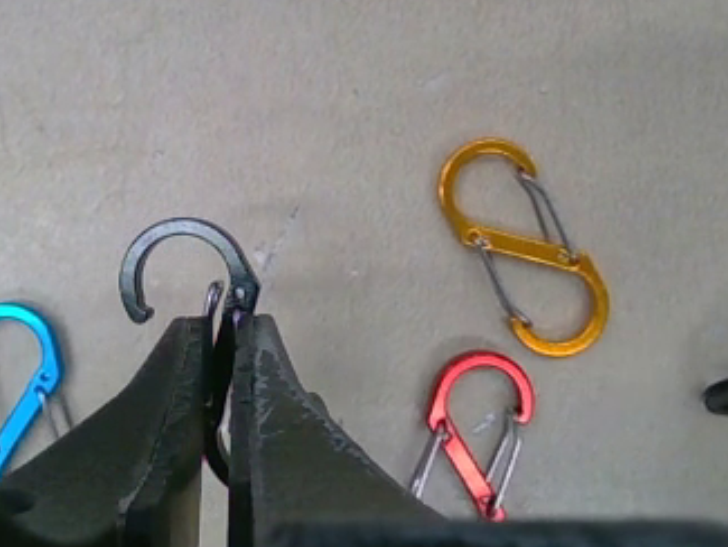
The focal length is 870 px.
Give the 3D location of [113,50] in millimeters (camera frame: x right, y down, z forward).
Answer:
(-56, -50, 187)

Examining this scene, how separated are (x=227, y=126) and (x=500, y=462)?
3.80 inches

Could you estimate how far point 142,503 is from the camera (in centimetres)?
7.3

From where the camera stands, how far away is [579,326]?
0.201m

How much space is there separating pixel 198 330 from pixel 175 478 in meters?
0.055

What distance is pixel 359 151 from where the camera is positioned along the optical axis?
194 mm

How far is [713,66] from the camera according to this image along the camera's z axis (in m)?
0.199

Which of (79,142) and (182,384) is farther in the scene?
(79,142)

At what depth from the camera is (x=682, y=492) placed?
20.8cm

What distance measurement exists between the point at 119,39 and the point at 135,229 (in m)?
0.043

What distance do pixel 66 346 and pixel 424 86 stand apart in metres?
0.099

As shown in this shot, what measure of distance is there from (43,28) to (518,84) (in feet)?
0.351

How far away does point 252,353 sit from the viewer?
0.122 m

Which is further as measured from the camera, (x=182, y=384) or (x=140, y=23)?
(x=140, y=23)

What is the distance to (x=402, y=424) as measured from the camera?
0.657ft

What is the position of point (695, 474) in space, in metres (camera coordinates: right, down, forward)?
(0.073, 0.044, 0.207)

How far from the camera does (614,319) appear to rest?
0.202 metres

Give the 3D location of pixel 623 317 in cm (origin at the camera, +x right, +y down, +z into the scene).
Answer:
(5.7, 0.9, 20.3)

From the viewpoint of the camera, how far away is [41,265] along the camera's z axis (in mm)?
190
